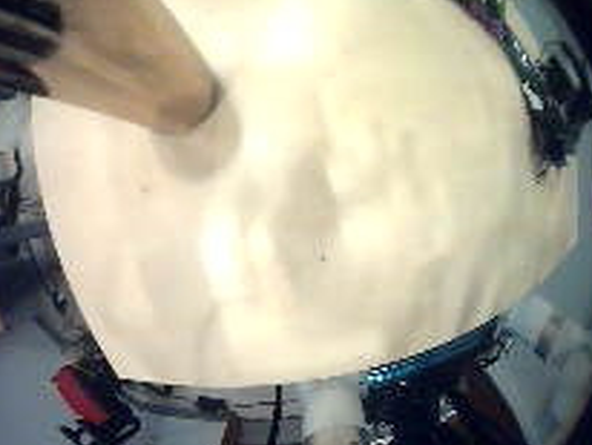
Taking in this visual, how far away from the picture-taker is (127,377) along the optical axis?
276 mm

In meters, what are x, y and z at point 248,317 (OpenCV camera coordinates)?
(-0.059, 0.130, 0.272)

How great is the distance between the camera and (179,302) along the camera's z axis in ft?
0.856

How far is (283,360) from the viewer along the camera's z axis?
11.28 inches

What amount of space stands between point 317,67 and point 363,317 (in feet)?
1.057

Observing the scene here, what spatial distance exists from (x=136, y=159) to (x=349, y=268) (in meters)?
0.311

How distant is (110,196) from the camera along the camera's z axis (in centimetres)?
22.8

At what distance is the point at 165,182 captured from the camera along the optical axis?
0.234m

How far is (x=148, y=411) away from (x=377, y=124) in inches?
94.20

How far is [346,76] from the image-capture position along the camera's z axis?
0.238 metres

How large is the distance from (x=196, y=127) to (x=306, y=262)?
0.699 feet

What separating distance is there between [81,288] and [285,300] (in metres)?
0.353

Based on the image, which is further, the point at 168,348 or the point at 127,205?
the point at 168,348

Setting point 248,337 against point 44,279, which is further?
point 44,279

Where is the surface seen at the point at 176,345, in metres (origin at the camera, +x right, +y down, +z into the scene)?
(-0.177, 0.199, 0.272)

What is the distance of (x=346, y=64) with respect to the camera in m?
0.235

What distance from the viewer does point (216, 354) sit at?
10.97 inches

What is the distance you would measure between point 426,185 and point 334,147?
130 millimetres

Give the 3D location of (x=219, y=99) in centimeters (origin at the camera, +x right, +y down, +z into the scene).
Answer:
(-8.3, -15.0, 22.6)

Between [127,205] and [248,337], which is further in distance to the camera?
[248,337]

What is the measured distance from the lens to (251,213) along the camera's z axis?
25.1 centimetres
